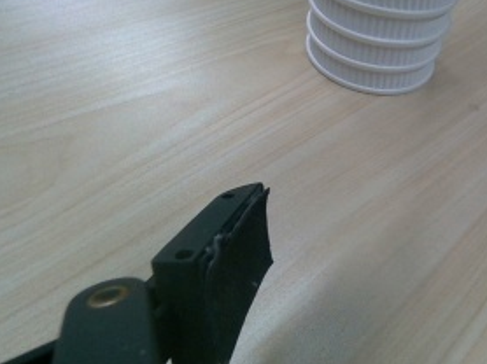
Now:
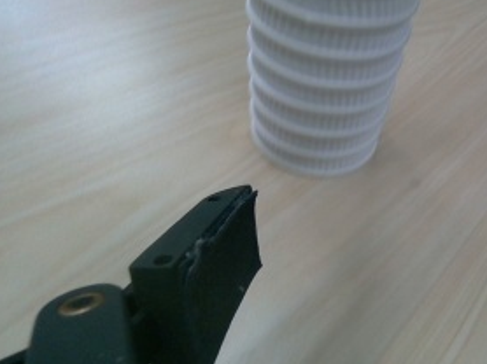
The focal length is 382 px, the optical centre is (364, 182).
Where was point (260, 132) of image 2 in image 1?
[317, 44]
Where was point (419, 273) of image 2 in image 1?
[482, 188]
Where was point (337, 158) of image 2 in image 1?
[396, 72]
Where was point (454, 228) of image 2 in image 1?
out of view
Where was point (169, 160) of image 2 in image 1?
[225, 70]
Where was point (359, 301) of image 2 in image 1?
[421, 209]
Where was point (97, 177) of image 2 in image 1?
[157, 81]
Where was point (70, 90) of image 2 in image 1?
[129, 5]
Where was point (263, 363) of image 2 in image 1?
[325, 255]
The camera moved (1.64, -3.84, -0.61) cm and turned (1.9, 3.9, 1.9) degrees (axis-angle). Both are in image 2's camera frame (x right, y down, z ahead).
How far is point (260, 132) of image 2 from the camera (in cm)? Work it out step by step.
Match in image 1: (317, 44)
Lens distortion: small
Without the rotation = (317, 44) rotated by (-1.9, -3.9, -1.9) degrees = (287, 59)
Parallax in y = 59 - 132 = -73 px
Pixels from centre = 59 - 182 = -123 px
Depth = (focal length × move down - pixels from centre × move ahead) / parallax = (382 × (-3.84) - (-123) × (-0.61)) / (-73) = (-1466.88 - 75.03) / (-73) = -1541.91 / (-73) = 21.1 cm
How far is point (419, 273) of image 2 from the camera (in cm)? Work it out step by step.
Match in image 1: (482, 188)
Lens distortion: small
Without the rotation = (482, 188) rotated by (-1.9, -3.9, -1.9) degrees = (454, 197)
Parallax in y = 197 - 273 = -76 px
Pixels from centre = 197 - 182 = 15 px
Depth = (focal length × move down - pixels from centre × move ahead) / parallax = (382 × (-3.84) - 15 × (-0.61)) / (-76) = (-1466.88 - (-9.15)) / (-76) = -1457.73 / (-76) = 19.2 cm
